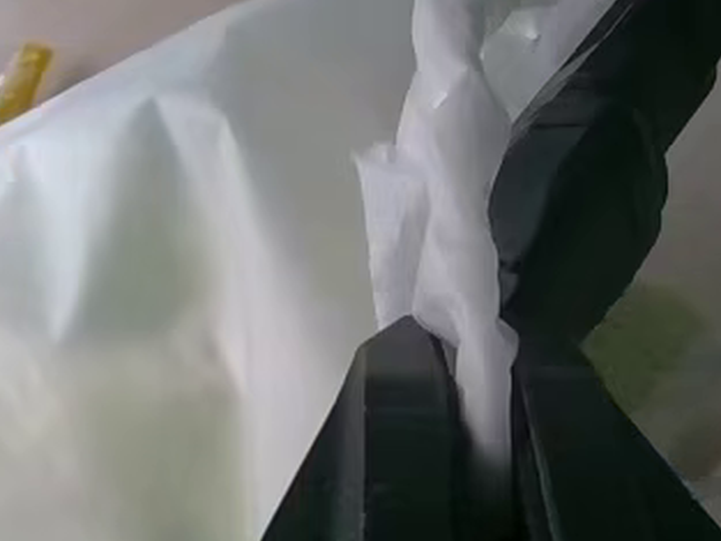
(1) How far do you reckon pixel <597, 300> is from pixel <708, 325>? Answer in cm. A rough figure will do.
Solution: Estimated: 11 cm.
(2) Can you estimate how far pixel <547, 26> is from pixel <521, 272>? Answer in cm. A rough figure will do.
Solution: 6 cm or so.
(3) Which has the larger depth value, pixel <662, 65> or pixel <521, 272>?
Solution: Pixel <662, 65> is further away.
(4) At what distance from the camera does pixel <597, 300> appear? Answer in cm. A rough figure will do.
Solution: Roughly 11 cm from the viewpoint.
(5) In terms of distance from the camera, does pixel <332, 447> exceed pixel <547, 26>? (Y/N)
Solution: N
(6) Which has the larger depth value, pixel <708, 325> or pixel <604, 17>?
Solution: Pixel <708, 325>, it's more distant.
